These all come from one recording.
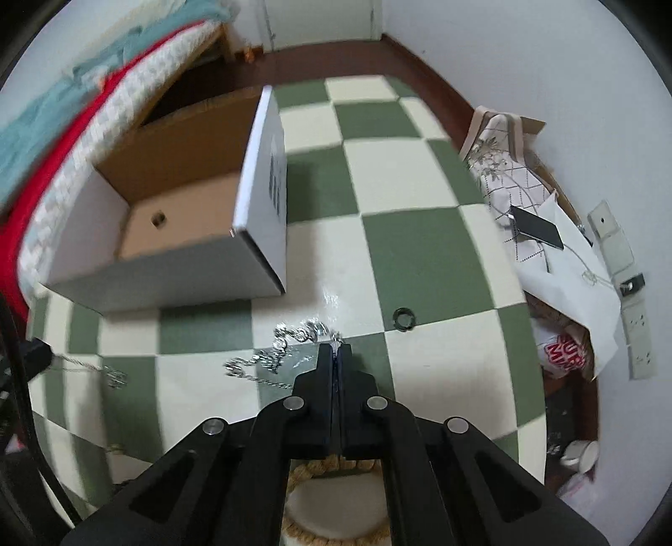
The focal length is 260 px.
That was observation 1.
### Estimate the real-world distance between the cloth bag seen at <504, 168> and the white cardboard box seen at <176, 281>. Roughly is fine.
70 centimetres.

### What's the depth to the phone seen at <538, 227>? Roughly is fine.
43 centimetres.

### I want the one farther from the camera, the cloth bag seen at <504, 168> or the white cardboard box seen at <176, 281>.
The cloth bag.

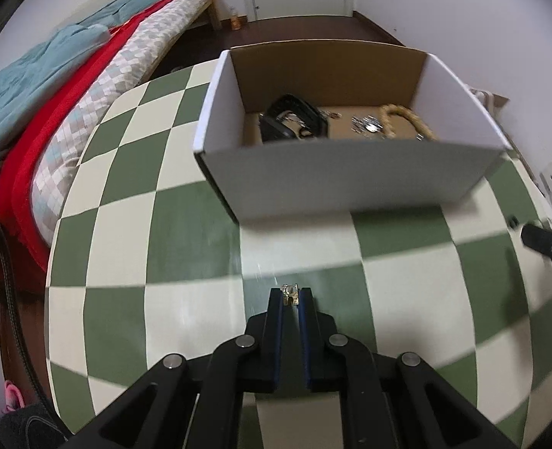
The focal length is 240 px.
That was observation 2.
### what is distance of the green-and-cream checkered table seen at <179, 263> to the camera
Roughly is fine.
15 centimetres.

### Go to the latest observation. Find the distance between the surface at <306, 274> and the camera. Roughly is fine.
14 centimetres.

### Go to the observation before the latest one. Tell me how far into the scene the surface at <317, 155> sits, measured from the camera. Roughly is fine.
20 centimetres.

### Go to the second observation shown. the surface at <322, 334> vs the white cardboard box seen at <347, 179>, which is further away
The white cardboard box seen at <347, 179>.

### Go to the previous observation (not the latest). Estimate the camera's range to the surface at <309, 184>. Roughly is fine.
19 centimetres.

